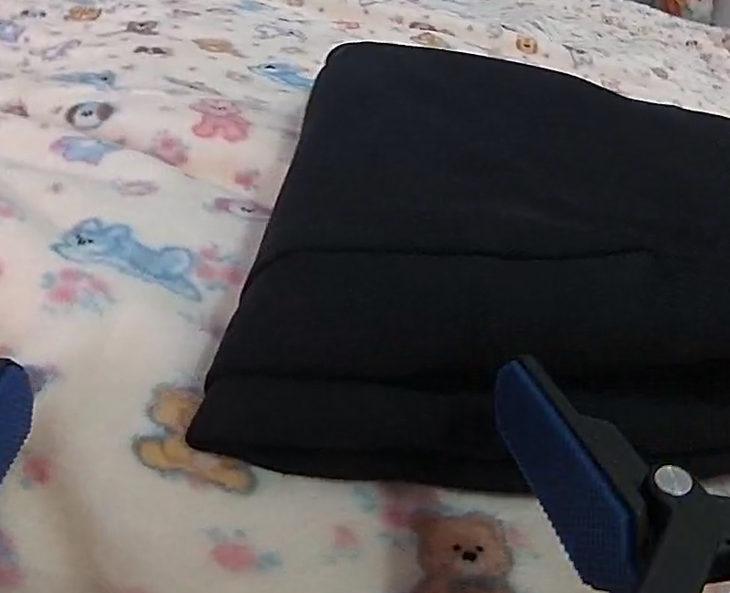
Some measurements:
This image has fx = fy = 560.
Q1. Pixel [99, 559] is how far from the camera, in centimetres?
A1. 9.4

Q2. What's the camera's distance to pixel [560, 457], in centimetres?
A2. 9.2

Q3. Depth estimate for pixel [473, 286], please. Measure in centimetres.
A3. 13.3

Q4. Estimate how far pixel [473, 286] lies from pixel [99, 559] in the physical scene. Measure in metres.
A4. 0.102

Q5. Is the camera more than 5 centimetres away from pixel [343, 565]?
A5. Yes

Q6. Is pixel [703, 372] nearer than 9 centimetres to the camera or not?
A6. No

